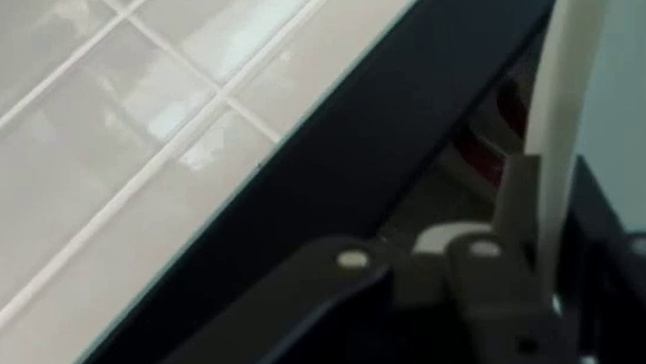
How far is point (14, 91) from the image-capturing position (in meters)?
0.70

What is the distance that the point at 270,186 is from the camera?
348 mm

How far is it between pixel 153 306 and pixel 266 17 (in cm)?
48.8

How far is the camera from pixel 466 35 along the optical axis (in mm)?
389

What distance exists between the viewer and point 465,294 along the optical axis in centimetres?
11.2

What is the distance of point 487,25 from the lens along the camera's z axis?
394mm

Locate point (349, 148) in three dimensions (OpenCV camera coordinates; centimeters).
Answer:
(1.1, -1.4, 36.0)

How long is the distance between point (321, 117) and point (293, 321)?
254 mm

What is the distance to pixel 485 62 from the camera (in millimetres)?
388

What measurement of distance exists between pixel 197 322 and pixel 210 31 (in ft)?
1.54

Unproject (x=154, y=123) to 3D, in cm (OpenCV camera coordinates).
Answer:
(-13.6, -4.8, 72.2)

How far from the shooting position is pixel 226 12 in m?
0.77

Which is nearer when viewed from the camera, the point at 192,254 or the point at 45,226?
the point at 192,254

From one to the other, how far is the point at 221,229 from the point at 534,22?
0.18 m

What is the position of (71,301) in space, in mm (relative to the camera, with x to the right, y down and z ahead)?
(-184, 87, 670)

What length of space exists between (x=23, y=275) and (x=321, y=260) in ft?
1.93

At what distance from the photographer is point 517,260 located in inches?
4.88

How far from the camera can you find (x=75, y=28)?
72.5 cm

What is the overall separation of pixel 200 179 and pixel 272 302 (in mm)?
612
